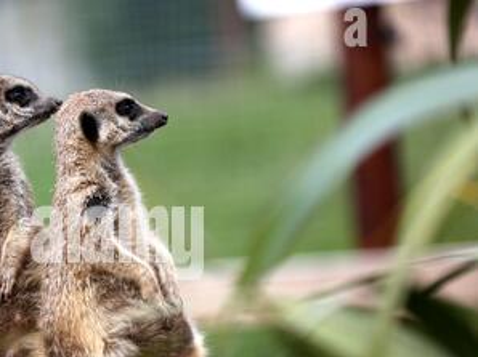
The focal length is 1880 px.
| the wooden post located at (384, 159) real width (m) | 0.10 |
